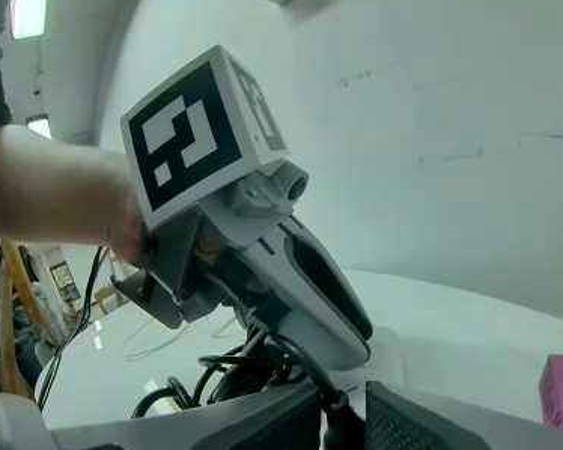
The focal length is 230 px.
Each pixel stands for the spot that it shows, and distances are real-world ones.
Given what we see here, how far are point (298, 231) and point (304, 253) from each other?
1.8 cm

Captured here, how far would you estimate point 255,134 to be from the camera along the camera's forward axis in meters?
0.097

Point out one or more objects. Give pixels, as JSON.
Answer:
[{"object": "black plug", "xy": [343, 440]}]

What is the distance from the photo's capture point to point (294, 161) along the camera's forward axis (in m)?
0.452

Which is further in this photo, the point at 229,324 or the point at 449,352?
the point at 229,324

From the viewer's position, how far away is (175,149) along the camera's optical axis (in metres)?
0.099

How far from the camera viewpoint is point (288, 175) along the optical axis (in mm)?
149

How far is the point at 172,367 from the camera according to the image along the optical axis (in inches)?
10.47

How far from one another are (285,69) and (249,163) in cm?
42.1

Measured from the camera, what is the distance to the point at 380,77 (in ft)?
0.974

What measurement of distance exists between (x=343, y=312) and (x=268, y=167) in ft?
0.382

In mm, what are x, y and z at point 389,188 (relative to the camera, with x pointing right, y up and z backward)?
(162, 61, -328)

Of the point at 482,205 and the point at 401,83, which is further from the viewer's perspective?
the point at 401,83

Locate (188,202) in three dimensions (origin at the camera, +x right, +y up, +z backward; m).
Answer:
(-0.039, 0.010, -0.098)

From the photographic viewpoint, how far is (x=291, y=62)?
40.0cm

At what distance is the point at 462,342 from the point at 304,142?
398mm

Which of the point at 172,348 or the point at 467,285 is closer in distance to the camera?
the point at 467,285

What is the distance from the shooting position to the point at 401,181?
0.311 meters
